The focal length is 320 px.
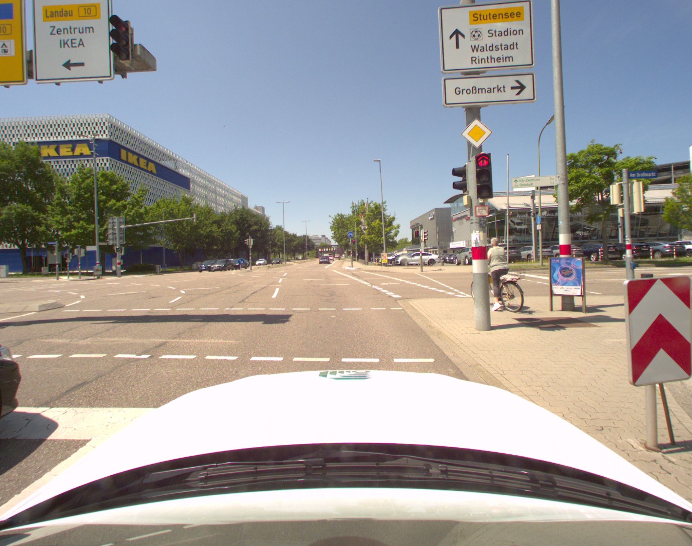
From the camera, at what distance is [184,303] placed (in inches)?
394

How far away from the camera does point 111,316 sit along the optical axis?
8.03 m

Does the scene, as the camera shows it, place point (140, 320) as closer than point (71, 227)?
Yes

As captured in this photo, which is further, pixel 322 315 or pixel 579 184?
pixel 579 184

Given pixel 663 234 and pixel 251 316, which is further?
pixel 663 234

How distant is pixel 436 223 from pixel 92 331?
244ft

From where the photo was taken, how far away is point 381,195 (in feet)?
97.9

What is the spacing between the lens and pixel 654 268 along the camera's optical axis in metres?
17.7

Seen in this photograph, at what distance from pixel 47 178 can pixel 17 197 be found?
431 cm

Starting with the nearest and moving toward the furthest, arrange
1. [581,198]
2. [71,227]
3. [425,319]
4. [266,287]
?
[425,319]
[266,287]
[581,198]
[71,227]

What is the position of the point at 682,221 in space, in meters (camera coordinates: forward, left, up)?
(25.04, -26.27, 3.97)

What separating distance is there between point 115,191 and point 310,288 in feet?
153

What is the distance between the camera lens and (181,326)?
6641 mm

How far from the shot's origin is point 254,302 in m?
9.96

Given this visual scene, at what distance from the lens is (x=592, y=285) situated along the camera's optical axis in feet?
39.7

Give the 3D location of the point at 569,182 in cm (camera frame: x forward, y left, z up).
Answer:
(2018, -1431, 576)

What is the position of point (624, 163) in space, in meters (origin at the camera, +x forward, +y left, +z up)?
(18.97, -16.78, 6.54)

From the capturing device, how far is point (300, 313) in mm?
7890

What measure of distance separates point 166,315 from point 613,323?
32.1 ft

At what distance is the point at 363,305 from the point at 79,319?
7.10 meters

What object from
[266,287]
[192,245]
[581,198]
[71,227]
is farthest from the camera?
[192,245]

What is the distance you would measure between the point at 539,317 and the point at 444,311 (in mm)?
1932

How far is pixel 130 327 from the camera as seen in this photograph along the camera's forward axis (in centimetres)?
664
